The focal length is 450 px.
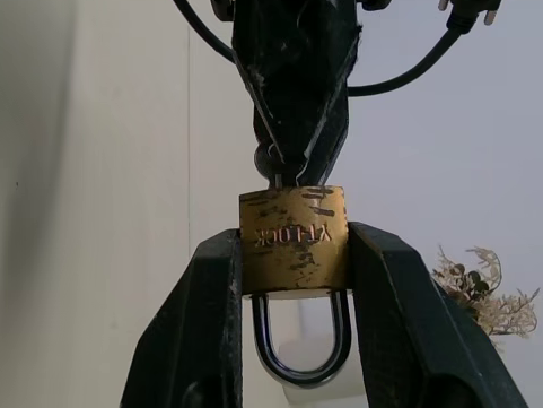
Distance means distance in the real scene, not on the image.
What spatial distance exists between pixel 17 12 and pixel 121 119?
8.8 centimetres

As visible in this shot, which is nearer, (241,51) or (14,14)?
(241,51)

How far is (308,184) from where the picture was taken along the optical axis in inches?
4.01

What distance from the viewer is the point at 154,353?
64 mm

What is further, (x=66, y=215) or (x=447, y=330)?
(x=66, y=215)

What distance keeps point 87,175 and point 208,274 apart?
187mm

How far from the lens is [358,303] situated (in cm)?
8.9

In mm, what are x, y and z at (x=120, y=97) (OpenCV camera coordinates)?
(-99, -70, 287)

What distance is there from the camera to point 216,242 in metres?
0.09

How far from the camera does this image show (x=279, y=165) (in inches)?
3.95

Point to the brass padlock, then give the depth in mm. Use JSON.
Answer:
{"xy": [294, 240], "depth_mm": 93}

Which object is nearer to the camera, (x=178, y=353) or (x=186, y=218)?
(x=178, y=353)

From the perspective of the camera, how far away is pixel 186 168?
1.213ft

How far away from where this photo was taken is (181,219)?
34.1cm

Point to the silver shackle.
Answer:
(301,364)

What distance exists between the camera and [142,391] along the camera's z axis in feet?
0.20

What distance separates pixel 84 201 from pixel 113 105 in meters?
0.08

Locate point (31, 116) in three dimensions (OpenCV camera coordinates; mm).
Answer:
(-115, -42, 205)

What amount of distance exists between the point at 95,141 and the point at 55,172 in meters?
0.04
